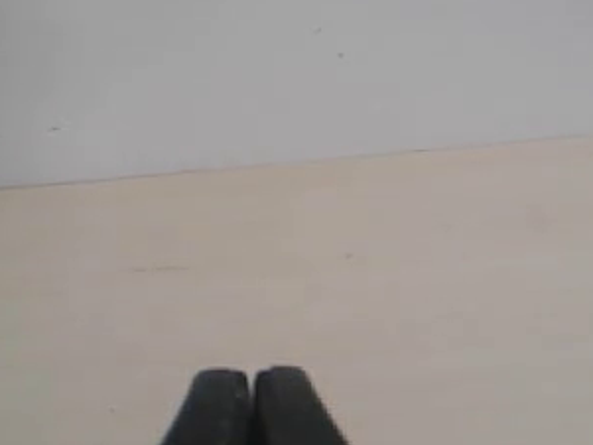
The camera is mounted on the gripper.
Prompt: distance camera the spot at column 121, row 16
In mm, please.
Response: 640 mm.

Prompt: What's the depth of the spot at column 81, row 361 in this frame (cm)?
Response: 48.4 cm.

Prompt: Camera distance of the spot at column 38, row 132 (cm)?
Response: 67.0 cm.

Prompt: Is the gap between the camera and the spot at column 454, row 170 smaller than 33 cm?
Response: No.

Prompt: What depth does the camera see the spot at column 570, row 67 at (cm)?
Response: 67.8 cm.

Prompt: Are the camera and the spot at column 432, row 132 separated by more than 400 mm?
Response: Yes.

